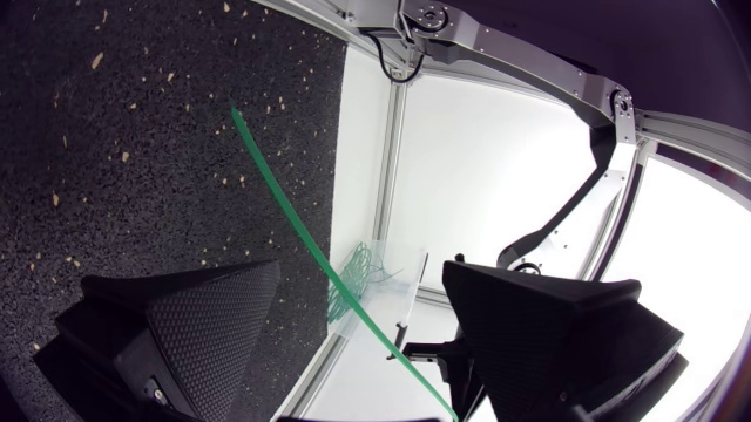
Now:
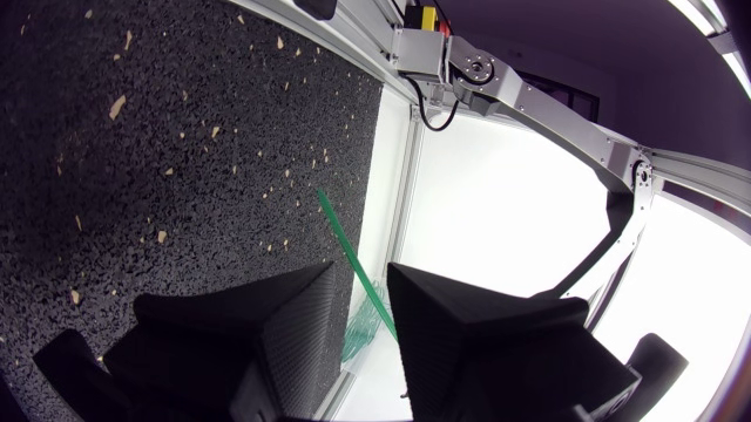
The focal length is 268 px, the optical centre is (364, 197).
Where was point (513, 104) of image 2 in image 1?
[471, 46]
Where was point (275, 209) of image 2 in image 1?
[228, 145]
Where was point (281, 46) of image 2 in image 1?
[227, 9]
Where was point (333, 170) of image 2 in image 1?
[292, 118]
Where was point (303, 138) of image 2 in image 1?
[255, 86]
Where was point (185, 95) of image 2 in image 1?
[146, 50]
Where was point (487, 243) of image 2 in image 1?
[476, 205]
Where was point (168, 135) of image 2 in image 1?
[133, 79]
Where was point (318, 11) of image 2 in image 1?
out of view
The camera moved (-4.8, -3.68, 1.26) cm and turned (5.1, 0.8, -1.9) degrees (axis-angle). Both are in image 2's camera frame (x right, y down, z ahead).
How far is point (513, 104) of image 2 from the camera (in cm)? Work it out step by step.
Match in image 1: (471, 46)
Lens distortion: too large to triangulate
Depth ≈ 26.0 cm
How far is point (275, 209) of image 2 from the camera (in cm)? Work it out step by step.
Match in image 1: (228, 145)
Lens distortion: too large to triangulate
Depth ≈ 18.4 cm
